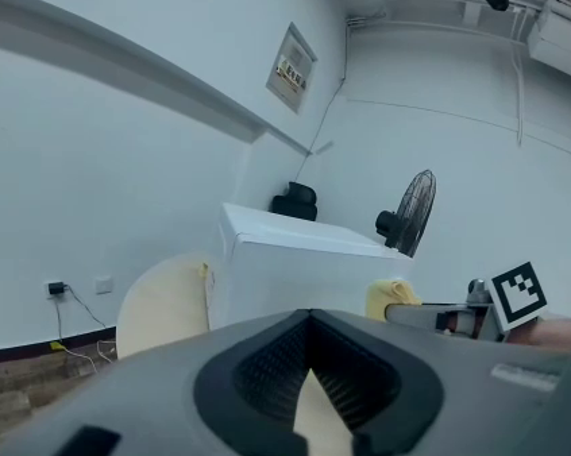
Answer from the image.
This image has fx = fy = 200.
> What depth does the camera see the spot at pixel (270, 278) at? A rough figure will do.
Roughly 31 cm.
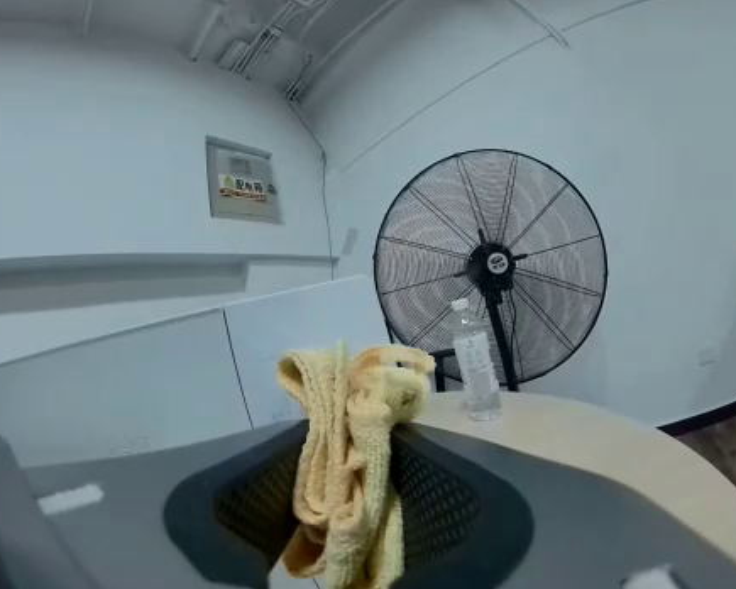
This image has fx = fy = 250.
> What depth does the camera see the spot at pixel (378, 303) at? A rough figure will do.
Roughly 16 cm.
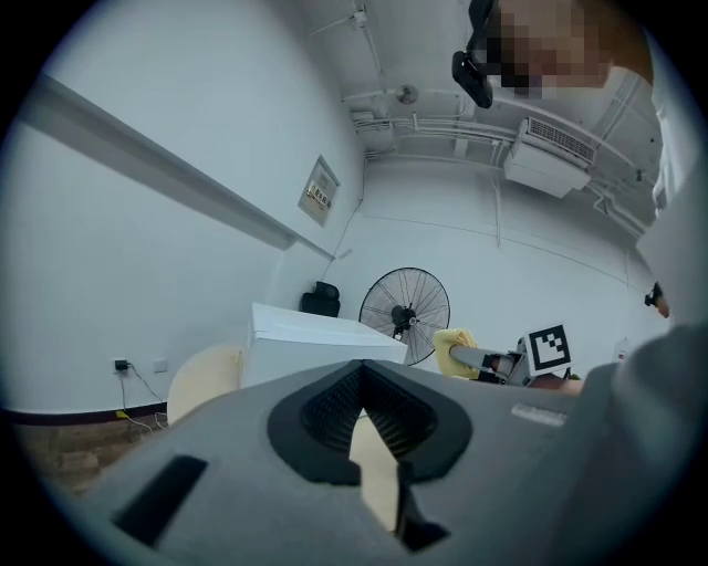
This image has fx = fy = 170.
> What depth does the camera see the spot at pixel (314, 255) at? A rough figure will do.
Roughly 165 cm.
